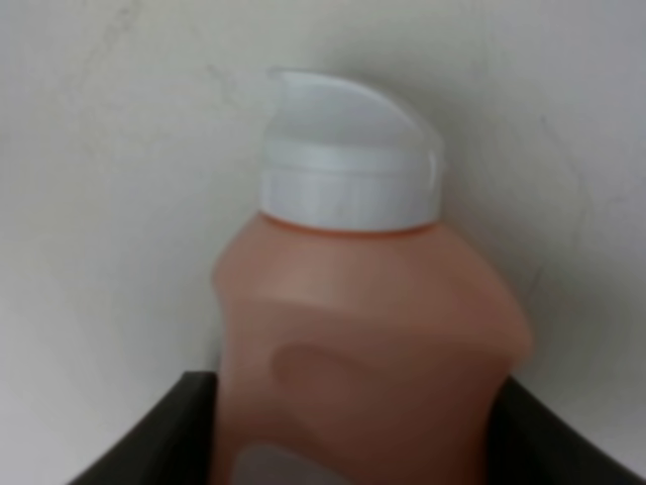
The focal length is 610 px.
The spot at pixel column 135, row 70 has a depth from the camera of 4.4 inches.
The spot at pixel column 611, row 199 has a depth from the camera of 4.5 inches.
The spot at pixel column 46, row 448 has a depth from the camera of 3.5 inches.
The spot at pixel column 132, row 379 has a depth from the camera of 5.0 inches.
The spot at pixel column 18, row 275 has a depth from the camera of 4.9 inches.
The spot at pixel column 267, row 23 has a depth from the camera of 4.3 inches.
